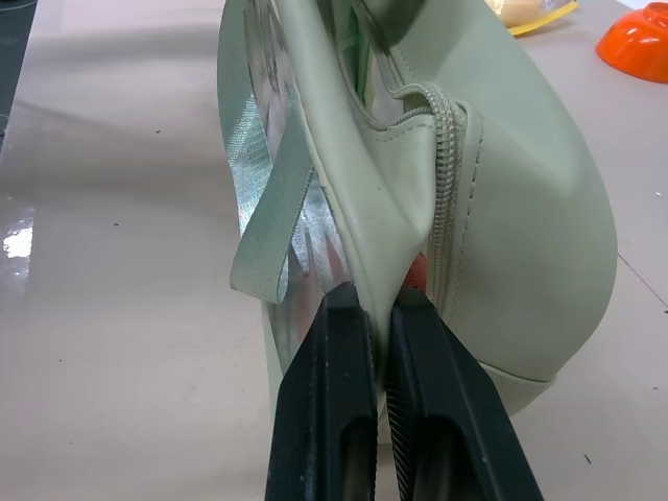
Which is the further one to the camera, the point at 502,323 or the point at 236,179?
the point at 236,179

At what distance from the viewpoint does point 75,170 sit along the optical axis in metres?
0.289

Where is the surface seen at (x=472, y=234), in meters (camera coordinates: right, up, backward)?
(0.032, 0.004, -0.094)

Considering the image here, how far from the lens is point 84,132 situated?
12.47 inches

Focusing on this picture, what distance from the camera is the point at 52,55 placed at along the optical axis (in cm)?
38.5

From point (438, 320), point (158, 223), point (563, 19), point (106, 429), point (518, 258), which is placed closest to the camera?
point (438, 320)

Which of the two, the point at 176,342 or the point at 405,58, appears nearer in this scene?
the point at 405,58

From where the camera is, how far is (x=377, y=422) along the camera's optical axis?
0.061 meters

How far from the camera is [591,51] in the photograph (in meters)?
0.473

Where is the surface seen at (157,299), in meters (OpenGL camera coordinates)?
(-0.094, -0.026, -0.226)

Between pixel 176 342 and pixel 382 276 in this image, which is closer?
pixel 382 276

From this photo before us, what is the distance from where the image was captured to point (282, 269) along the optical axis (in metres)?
0.135

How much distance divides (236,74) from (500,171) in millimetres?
146

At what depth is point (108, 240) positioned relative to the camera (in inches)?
9.85

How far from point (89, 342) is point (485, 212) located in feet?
0.660

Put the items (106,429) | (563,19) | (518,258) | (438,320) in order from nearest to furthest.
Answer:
(438,320) < (518,258) < (106,429) < (563,19)

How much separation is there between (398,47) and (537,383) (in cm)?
10.4

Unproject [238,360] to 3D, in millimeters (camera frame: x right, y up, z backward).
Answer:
(-45, -55, -206)

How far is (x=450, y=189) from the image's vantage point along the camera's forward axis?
3.47 inches

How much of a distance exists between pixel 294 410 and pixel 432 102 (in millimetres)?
66

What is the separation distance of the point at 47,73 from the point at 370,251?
1.363 feet

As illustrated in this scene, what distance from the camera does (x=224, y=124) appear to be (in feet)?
0.655
